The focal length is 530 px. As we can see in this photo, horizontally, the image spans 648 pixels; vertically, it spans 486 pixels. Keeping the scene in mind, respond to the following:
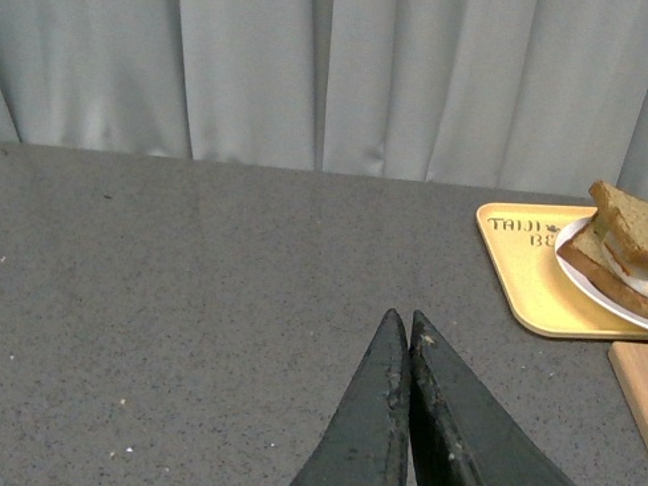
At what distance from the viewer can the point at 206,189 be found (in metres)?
0.691

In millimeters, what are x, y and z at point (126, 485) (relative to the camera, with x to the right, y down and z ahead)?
(-127, 156, 349)

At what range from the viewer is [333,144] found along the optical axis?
0.699 metres

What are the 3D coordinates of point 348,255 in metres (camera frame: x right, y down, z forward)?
(0.027, 0.013, 0.575)

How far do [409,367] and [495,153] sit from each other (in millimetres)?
645

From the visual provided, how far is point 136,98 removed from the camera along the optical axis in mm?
715

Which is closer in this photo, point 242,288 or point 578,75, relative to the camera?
point 242,288

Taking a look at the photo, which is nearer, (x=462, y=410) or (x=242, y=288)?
(x=462, y=410)

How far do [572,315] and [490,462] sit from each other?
0.490m

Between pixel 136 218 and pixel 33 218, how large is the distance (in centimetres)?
11.4

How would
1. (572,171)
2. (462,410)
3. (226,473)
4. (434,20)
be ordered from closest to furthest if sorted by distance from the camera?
(462,410) → (226,473) → (434,20) → (572,171)

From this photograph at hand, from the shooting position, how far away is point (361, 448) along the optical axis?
65 millimetres

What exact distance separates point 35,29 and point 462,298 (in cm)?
63.1

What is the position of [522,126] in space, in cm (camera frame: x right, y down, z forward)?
(25.2, -14.7, 65.6)

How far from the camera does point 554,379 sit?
0.435 metres

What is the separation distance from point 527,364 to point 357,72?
1.272 ft

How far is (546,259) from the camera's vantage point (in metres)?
0.574

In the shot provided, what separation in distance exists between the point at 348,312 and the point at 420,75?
32.1 centimetres

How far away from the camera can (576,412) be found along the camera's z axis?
407 millimetres

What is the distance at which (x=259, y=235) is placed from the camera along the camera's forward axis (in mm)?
601

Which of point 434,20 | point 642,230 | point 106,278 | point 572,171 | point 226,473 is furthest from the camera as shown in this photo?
point 572,171

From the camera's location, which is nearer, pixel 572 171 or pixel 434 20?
pixel 434 20

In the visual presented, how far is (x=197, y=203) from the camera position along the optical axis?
0.656 m
